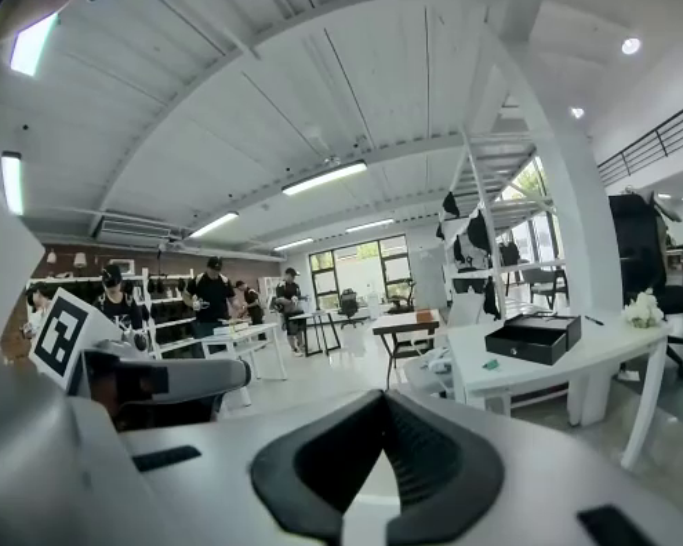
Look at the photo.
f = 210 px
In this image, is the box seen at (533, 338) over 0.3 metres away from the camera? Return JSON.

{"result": true}

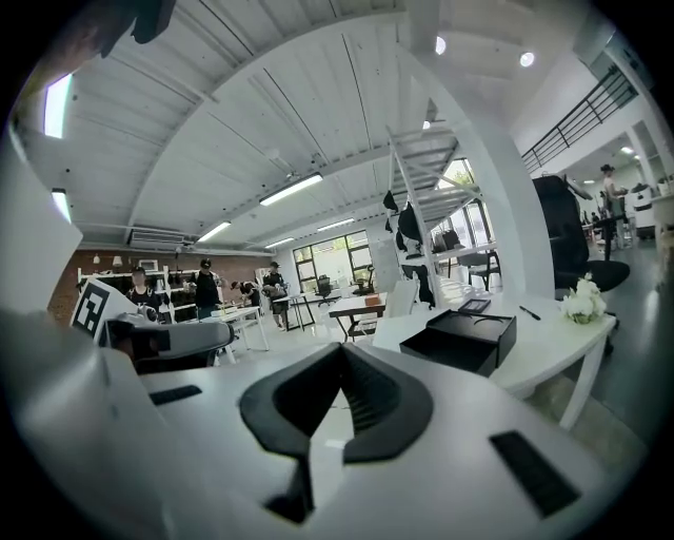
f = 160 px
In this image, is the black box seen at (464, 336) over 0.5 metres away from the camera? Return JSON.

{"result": false}

